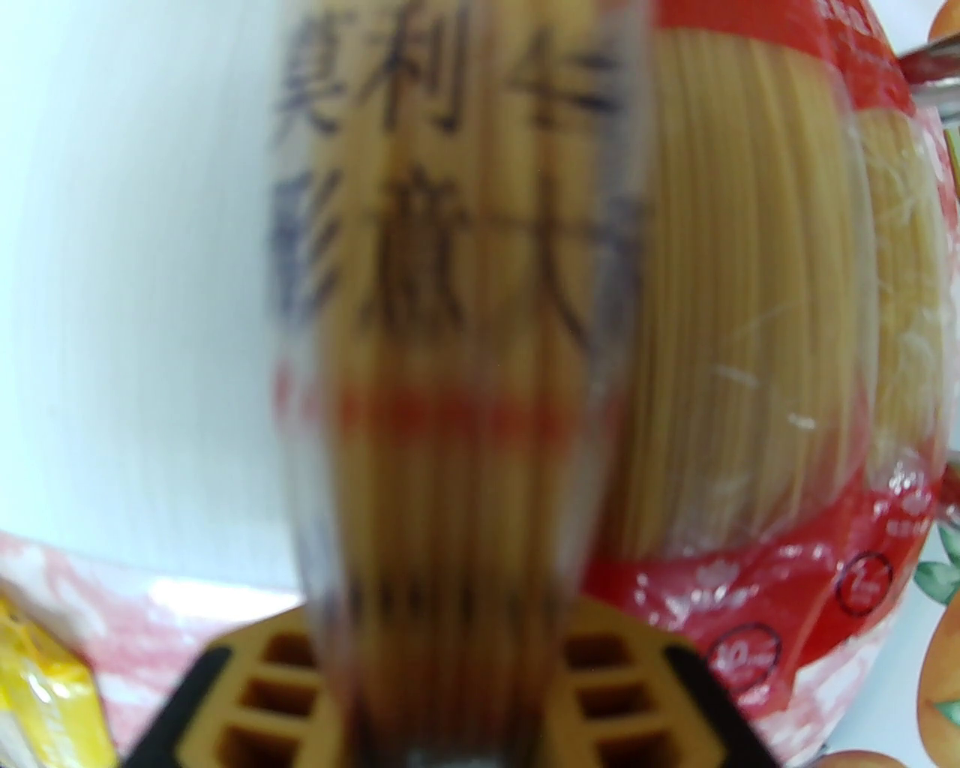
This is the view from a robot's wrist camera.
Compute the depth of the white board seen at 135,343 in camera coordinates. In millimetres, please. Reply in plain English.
Maybe 101 millimeters.
